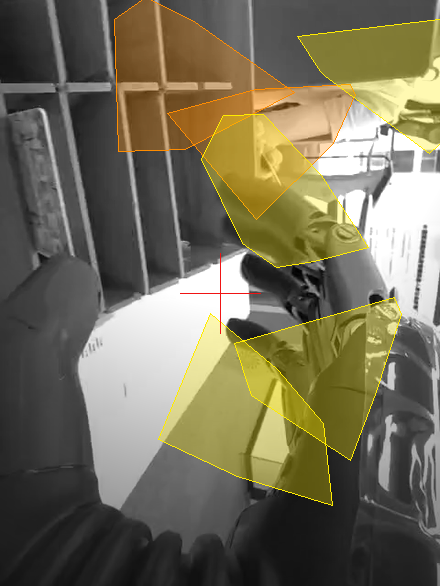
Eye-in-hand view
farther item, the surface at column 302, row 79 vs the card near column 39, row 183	The surface at column 302, row 79
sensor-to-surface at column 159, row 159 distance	20.1 cm
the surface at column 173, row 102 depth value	24.1 cm
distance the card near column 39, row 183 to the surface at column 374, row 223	814.8 cm
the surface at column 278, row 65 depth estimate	29.8 cm
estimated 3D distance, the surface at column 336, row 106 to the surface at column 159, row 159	74.8 cm
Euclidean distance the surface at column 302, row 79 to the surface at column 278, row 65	2.4 cm
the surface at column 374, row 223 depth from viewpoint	757.3 cm
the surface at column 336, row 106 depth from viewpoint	81.2 cm
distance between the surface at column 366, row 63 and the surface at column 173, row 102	13.7 cm
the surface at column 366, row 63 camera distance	26.0 cm
